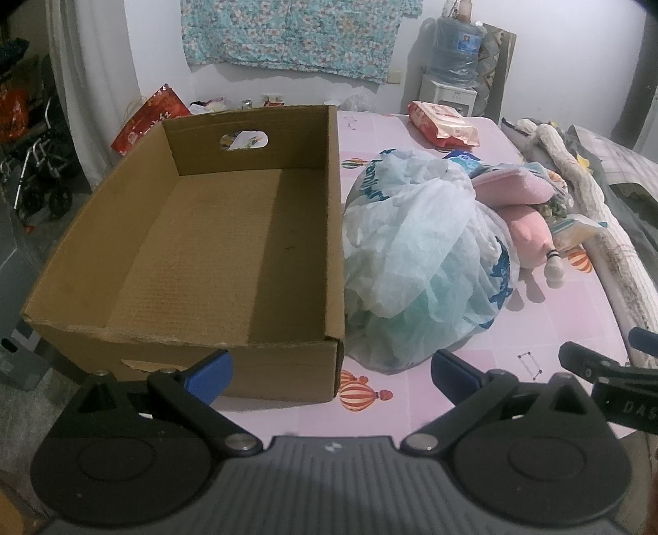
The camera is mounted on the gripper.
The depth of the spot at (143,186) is thirty-seven centimetres.
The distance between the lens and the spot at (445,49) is one hundred seventeen centimetres.
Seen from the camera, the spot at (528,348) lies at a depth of twenty-eight centimetres.
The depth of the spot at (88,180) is one hundred fourteen centimetres.
